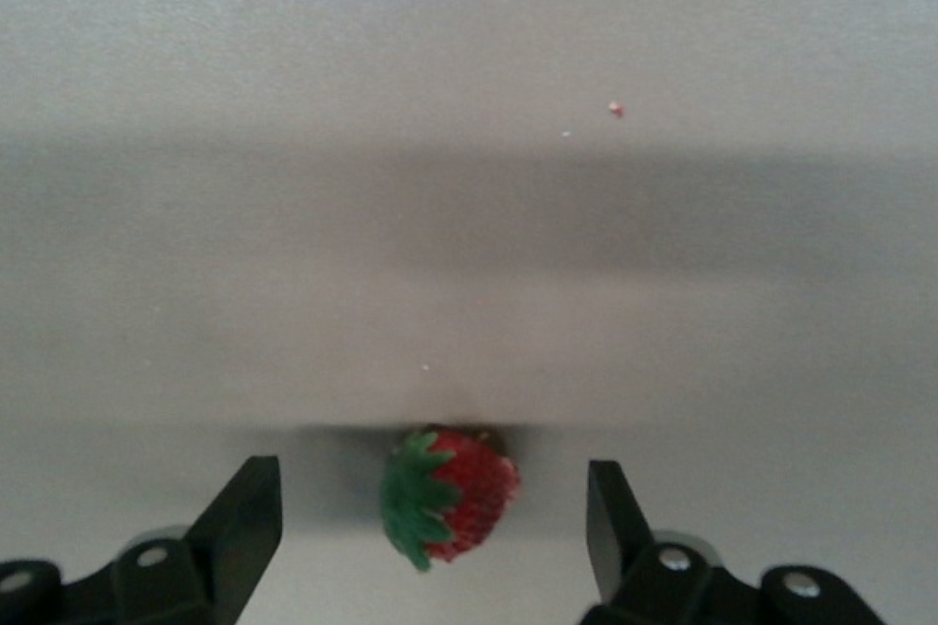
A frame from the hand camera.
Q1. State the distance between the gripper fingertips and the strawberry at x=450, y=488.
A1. About 1.0 centimeters.

